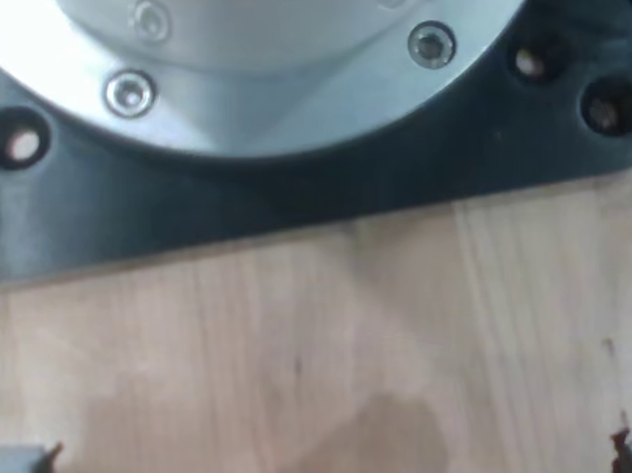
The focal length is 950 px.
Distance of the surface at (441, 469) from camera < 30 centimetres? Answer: yes
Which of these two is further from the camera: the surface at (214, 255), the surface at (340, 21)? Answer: surface at (214, 255)
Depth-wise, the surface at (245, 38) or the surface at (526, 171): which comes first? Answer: surface at (245, 38)
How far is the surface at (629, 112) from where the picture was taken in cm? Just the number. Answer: 18.4
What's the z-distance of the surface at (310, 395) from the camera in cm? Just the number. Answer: 18.0
